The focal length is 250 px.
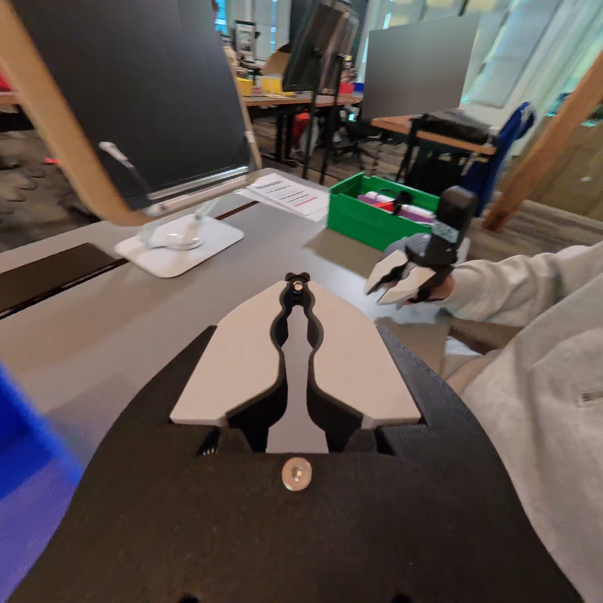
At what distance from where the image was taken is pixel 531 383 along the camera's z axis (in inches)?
13.20

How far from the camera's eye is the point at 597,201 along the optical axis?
3157 millimetres

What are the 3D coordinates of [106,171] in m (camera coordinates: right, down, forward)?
(-0.252, -0.168, 0.327)

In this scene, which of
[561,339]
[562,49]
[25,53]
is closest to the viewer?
[25,53]

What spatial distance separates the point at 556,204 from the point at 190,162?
476.6 centimetres

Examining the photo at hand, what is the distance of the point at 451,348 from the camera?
1.738ft

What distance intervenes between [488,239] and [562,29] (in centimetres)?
473.6

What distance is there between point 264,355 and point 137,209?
1.257 feet

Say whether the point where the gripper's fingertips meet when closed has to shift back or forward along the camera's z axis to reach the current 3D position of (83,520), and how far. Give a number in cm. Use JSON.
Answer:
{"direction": "back", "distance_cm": 9.7}

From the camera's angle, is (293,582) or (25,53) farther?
(25,53)

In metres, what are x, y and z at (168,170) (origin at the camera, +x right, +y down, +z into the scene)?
(-0.204, -0.200, 0.387)

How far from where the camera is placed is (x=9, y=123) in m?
1.147

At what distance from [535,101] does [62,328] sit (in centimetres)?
682.6

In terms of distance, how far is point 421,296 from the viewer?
1.222ft

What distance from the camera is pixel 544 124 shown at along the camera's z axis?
121.60 inches

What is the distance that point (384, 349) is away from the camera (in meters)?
0.084

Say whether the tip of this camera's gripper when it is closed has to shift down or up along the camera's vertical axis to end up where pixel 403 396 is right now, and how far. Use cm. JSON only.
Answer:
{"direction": "down", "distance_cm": 3.5}

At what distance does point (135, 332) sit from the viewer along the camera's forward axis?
1.253 ft

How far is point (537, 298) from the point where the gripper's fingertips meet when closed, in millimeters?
474

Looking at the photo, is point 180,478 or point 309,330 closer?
point 180,478

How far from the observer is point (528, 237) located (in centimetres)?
262.3

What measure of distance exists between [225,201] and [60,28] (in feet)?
1.481

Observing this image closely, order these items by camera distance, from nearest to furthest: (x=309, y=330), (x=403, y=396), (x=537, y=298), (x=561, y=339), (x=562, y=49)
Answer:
1. (x=403, y=396)
2. (x=309, y=330)
3. (x=561, y=339)
4. (x=537, y=298)
5. (x=562, y=49)

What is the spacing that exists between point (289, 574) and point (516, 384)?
1.433 feet

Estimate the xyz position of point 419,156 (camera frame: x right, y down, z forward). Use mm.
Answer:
(774, -956, 1665)

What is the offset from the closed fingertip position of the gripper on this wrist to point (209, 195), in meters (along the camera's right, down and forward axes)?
(-0.158, -0.174, 0.293)

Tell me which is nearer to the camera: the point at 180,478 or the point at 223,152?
the point at 180,478
